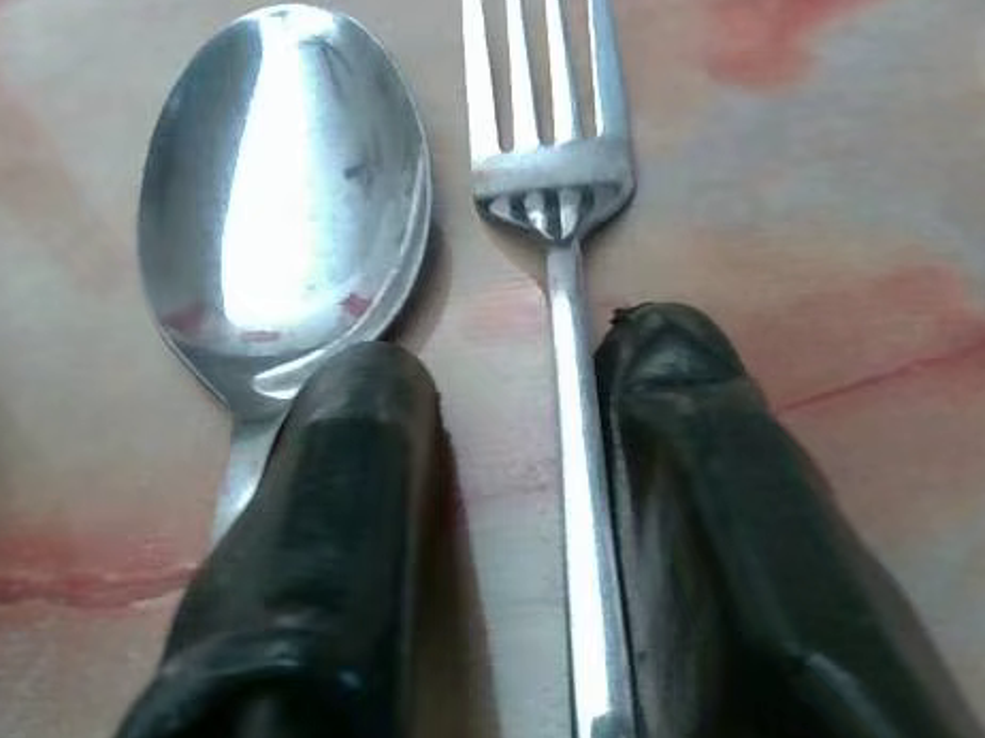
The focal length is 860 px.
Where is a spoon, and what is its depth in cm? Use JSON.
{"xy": [288, 186], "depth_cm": 11.1}
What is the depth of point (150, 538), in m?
0.108
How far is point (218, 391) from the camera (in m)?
0.107
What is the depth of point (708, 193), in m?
0.122
